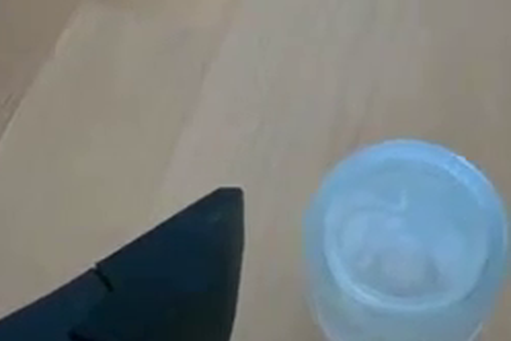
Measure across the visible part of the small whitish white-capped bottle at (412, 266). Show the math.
Real size ≈ 3.0 cm
Edges: (306, 266), (505, 266)
Size in pixels = 505 − 306 = 199 px
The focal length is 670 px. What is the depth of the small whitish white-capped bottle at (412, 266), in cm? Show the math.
Depth = focal length × real size / size in pixels = 670 × 3.0 / 199 = 10.1 cm
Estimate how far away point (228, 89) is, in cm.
18.3
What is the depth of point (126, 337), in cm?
6.1
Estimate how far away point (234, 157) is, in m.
0.17
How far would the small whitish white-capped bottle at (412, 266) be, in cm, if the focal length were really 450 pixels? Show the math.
Depth = focal length × real size / size in pixels = 450 × 3.0 / 199 = 6.8 cm
